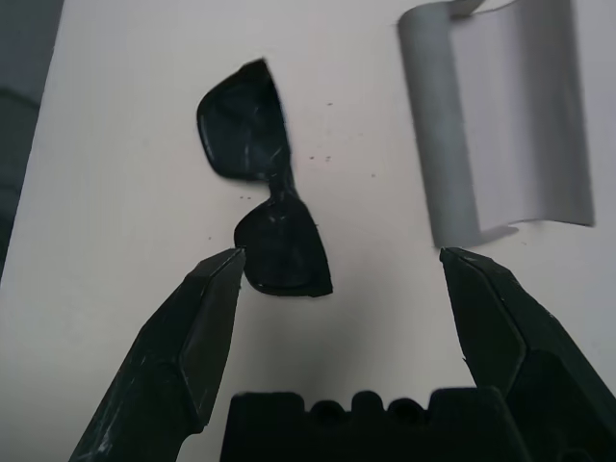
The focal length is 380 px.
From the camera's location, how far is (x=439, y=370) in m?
0.278

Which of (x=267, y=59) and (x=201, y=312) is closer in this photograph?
(x=201, y=312)

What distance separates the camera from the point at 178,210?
221 mm

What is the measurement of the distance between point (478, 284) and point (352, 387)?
0.617 ft

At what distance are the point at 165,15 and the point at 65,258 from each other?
145 mm

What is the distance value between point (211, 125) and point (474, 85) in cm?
17.8

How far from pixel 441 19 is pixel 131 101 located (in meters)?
0.185

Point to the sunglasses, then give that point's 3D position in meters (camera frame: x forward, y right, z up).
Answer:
(248, 133), at (0.215, -0.031, 0.055)

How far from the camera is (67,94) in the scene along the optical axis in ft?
0.654

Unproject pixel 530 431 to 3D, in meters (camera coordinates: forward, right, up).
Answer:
(0.080, 0.048, -0.043)

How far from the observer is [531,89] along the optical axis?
25.1cm

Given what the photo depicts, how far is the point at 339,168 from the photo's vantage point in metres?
0.242

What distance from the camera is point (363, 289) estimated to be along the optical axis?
0.838 feet

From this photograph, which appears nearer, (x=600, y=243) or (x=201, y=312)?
(x=201, y=312)

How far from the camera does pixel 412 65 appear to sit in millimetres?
242

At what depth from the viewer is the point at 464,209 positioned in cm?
23.9

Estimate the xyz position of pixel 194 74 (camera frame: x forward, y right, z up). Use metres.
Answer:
(0.214, -0.062, 0.089)

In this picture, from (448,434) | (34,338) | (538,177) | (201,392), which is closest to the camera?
(448,434)
